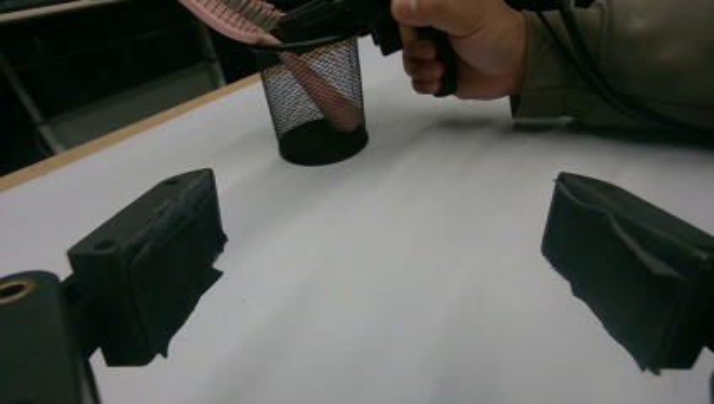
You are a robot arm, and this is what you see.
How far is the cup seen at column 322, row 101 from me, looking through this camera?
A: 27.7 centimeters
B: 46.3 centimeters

A

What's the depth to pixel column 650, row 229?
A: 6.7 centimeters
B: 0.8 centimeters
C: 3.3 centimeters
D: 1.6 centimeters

A

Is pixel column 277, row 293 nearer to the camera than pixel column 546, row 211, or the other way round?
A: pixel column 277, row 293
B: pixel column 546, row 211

A

